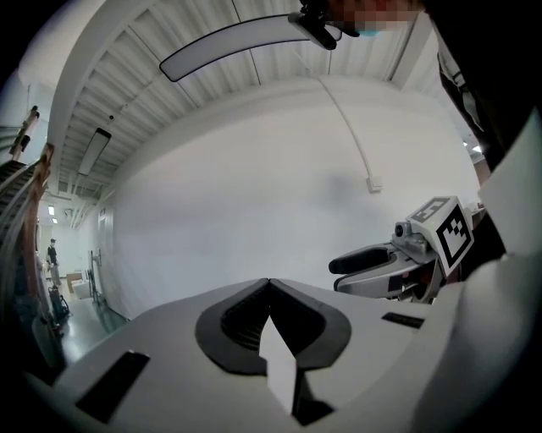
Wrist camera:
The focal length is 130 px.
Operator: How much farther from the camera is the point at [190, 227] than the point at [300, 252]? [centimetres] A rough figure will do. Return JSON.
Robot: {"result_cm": 15}
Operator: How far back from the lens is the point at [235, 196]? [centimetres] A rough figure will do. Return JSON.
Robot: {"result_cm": 82}
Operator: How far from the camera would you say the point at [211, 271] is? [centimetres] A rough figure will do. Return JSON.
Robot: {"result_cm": 79}
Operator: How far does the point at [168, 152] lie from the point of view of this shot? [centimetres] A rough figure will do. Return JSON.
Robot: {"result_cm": 101}
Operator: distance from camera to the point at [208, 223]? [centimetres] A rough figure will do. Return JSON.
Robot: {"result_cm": 83}
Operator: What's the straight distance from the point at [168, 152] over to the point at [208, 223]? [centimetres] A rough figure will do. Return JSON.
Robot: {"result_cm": 94}
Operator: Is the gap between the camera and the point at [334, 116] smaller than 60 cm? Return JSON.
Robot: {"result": false}
